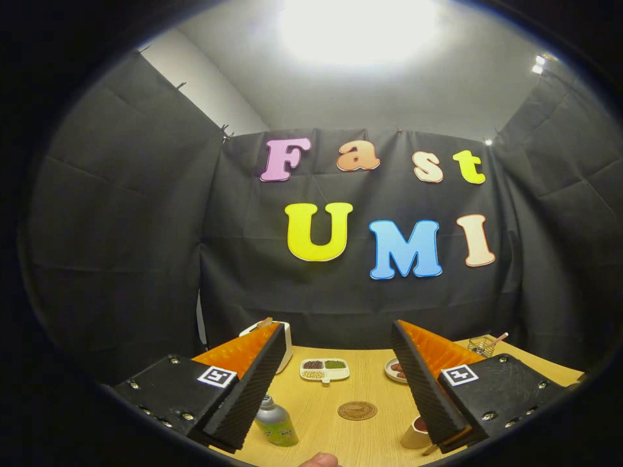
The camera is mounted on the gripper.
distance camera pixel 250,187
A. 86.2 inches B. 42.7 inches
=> B.
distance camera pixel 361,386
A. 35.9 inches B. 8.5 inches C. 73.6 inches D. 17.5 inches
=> D.
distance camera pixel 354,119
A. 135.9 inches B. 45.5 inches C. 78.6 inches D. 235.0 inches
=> C.
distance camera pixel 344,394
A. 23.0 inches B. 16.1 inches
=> B.
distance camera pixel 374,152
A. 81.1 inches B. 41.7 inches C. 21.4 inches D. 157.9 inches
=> B.
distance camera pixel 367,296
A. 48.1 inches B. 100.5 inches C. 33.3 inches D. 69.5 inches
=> C.
